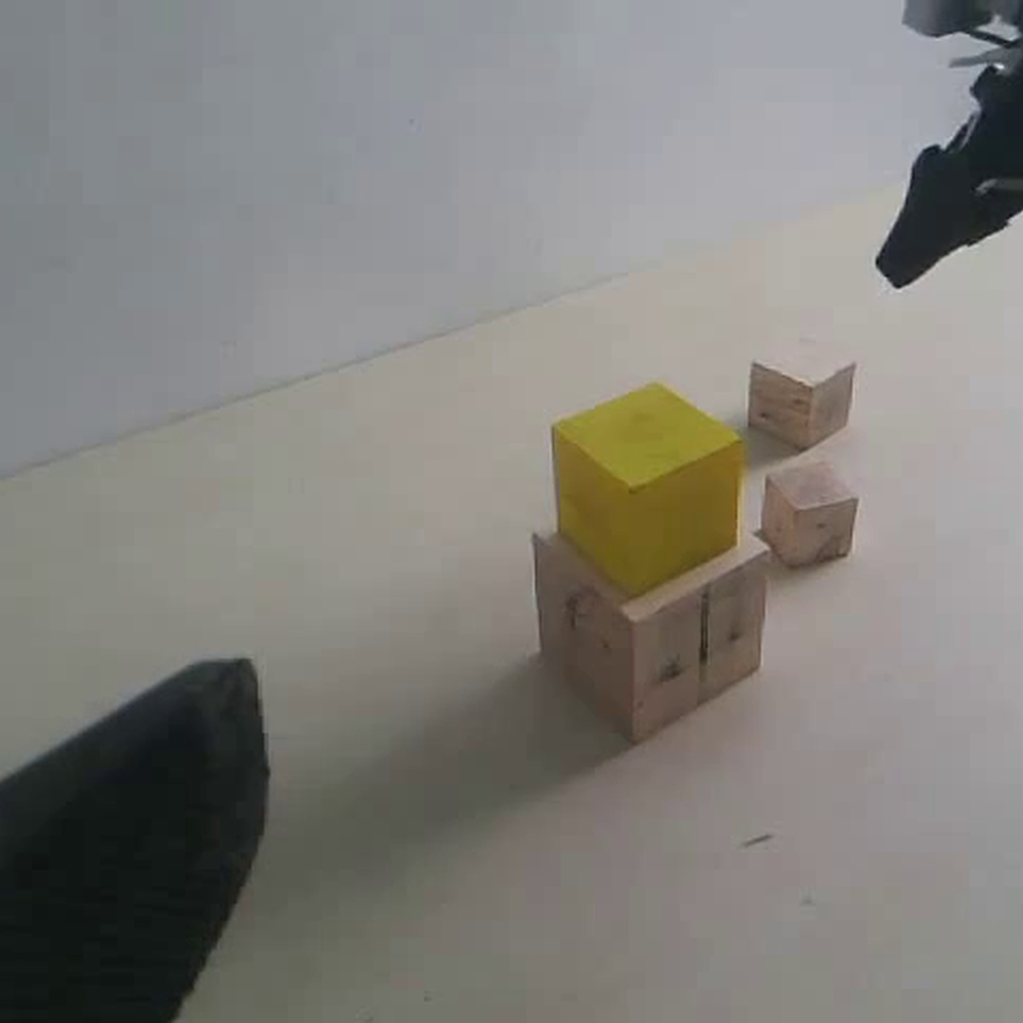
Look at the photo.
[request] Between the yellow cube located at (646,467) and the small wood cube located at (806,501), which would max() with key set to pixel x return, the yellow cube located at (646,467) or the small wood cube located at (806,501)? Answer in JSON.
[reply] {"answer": "the small wood cube"}
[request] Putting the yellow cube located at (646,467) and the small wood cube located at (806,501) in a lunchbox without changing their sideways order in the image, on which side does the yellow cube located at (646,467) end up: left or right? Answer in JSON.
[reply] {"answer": "left"}
